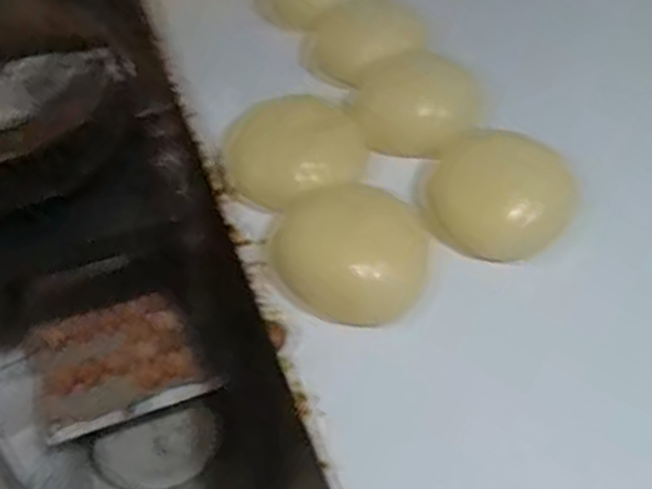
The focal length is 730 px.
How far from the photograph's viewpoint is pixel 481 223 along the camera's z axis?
31.94 inches

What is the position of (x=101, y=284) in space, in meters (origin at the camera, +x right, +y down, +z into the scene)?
(-0.390, 0.070, 1.260)

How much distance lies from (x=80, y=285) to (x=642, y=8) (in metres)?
1.158

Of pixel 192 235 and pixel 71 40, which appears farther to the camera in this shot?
pixel 192 235

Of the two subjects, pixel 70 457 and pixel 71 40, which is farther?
pixel 70 457

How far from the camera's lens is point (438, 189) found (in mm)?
844

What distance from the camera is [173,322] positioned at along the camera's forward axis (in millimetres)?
1283

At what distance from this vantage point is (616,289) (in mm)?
779

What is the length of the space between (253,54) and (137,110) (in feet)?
0.740

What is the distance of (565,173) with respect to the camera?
781 mm

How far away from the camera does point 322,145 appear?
0.917m

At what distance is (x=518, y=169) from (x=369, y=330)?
239 mm

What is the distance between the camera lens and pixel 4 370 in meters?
1.333

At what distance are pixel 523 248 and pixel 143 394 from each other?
2.435 ft

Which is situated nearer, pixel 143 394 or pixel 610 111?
pixel 143 394

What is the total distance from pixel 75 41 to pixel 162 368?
0.562 metres

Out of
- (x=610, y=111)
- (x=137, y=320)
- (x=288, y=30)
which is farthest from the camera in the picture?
(x=610, y=111)

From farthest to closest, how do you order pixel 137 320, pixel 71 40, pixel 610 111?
pixel 610 111
pixel 137 320
pixel 71 40

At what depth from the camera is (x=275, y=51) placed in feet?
3.777

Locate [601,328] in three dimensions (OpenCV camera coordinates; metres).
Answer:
(0.295, 0.090, 0.784)

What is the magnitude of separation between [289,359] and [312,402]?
0.055 meters

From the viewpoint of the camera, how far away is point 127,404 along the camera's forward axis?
4.079 feet

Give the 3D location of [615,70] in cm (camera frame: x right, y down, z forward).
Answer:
(55.9, -33.6, 141.5)
